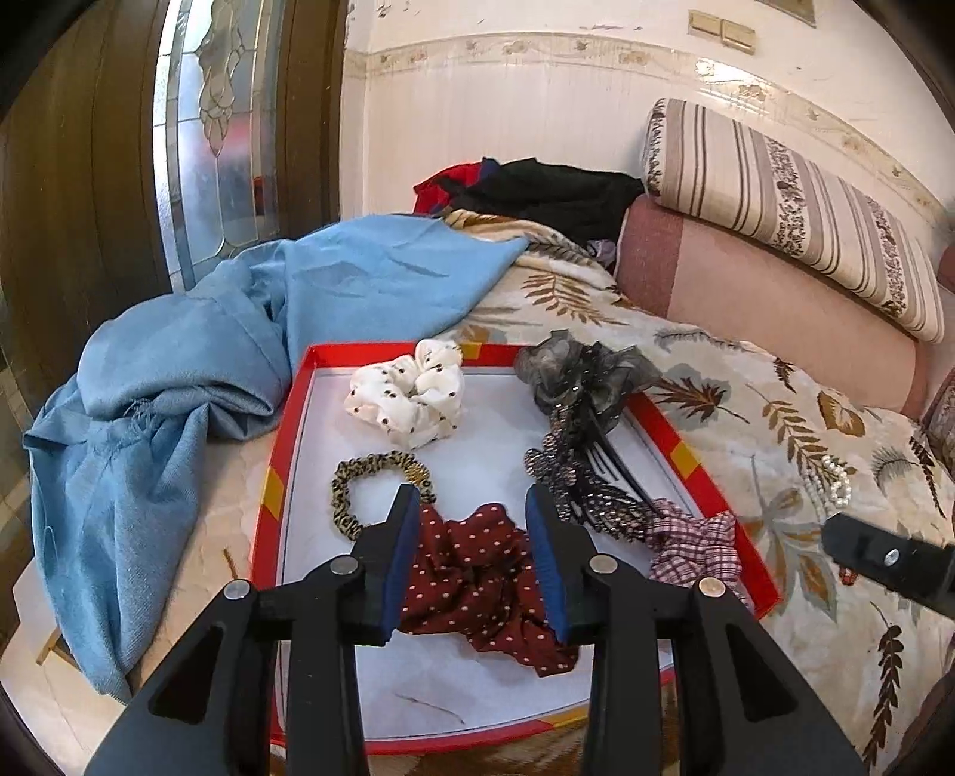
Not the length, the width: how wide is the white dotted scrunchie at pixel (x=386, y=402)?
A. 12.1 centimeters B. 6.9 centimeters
B.
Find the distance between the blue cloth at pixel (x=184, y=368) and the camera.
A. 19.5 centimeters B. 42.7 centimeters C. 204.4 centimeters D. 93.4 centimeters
A.
